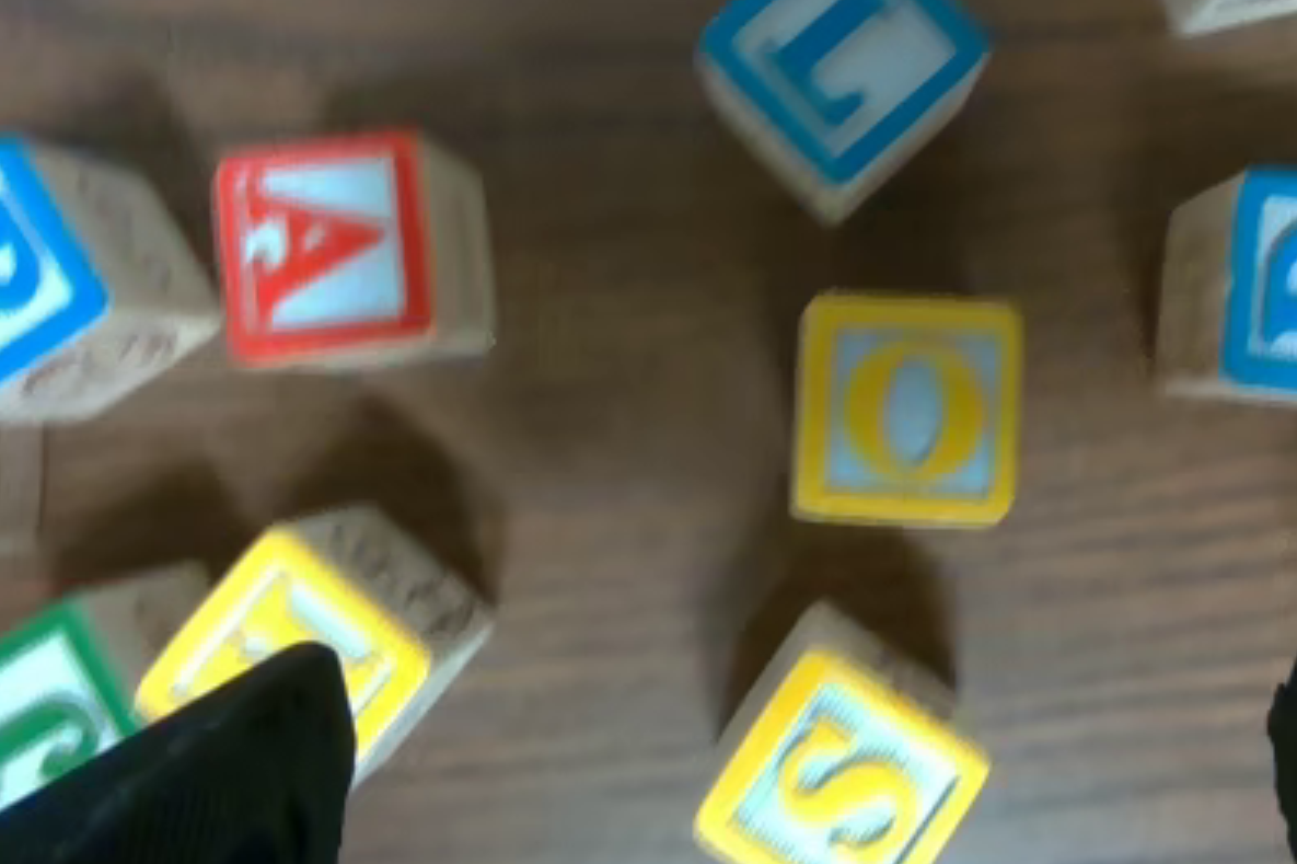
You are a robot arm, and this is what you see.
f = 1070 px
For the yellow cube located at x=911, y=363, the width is 30 mm.
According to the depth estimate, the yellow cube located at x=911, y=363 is 145 mm from the camera.
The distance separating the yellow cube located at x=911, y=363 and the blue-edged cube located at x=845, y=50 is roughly 44 mm.
